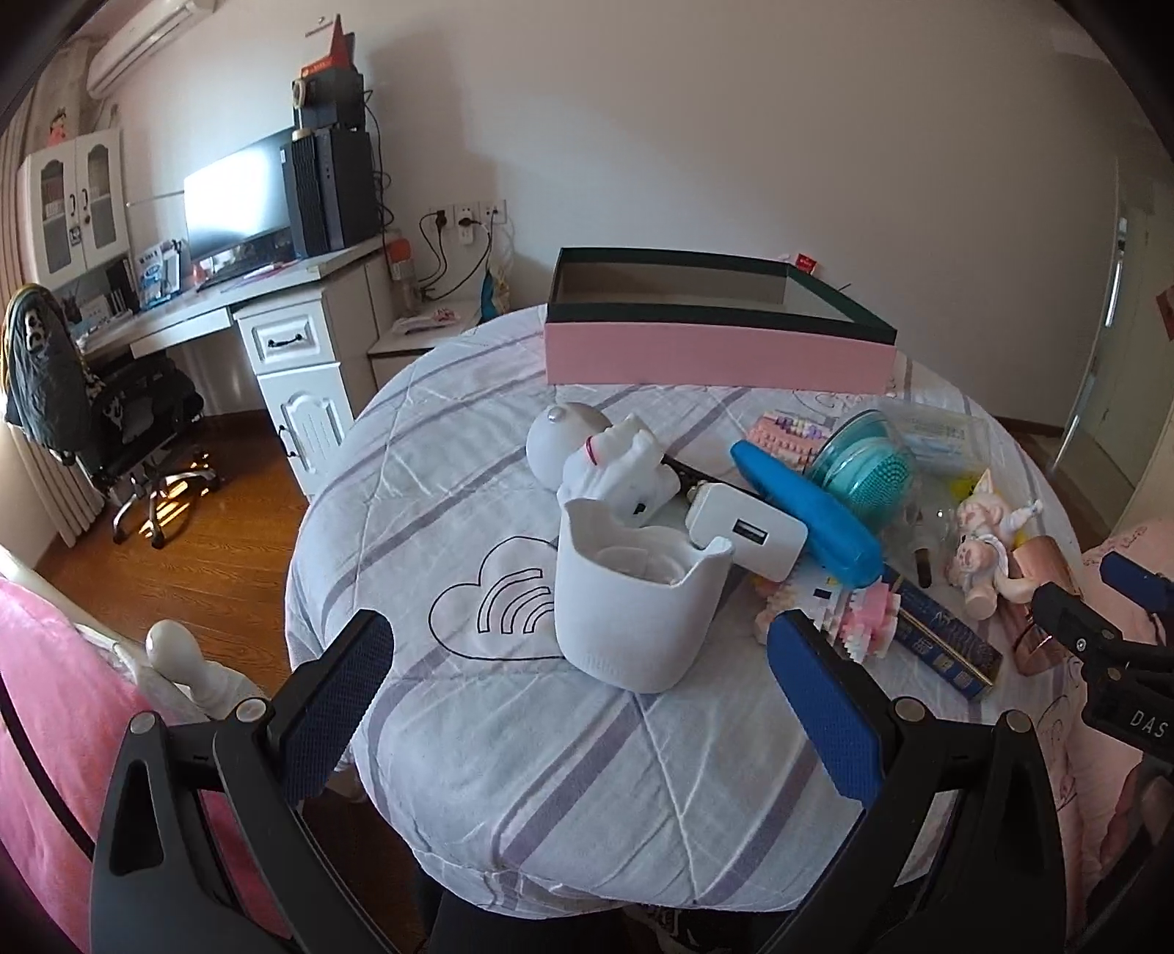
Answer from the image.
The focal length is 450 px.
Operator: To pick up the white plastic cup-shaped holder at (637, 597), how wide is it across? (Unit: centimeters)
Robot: roughly 4.9 centimeters
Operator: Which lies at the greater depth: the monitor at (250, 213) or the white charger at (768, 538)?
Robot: the monitor
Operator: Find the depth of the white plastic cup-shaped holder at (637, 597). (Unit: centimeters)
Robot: roughly 12.2 centimeters
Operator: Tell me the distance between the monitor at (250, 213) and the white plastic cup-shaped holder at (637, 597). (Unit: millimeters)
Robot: roughly 1713 millimeters
